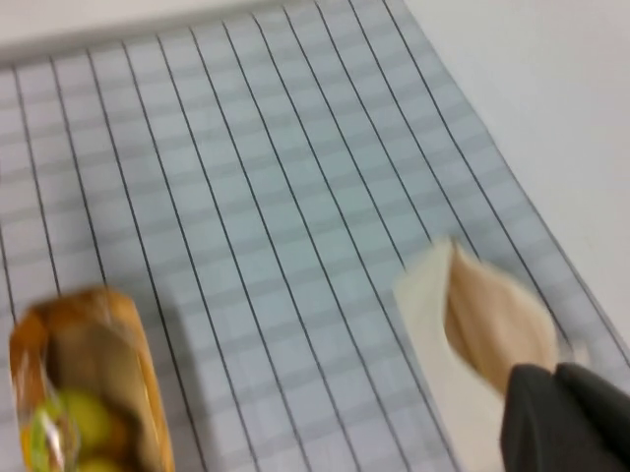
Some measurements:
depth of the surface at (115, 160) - 23.6 in.
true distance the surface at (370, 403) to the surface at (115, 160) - 13.6 in.
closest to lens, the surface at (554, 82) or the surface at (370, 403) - The surface at (370, 403).
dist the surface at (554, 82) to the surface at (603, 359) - 11.9 in.
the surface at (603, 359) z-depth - 22.9 in.
